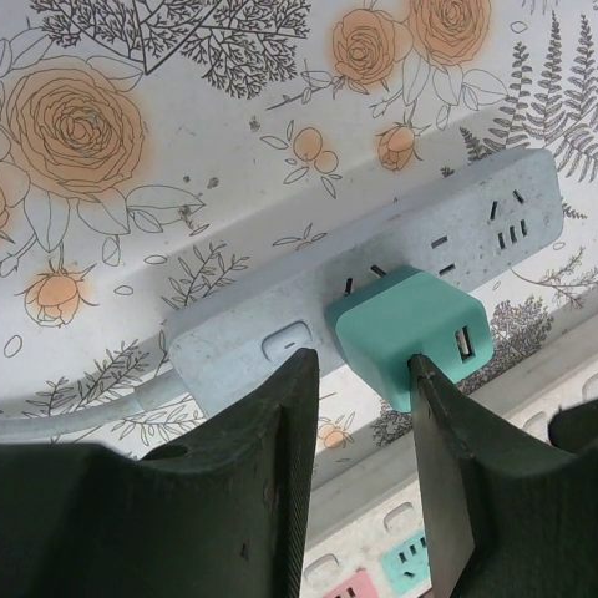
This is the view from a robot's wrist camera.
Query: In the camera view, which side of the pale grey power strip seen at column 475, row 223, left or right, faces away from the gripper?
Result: right
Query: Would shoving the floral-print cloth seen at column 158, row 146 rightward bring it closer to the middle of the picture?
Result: yes
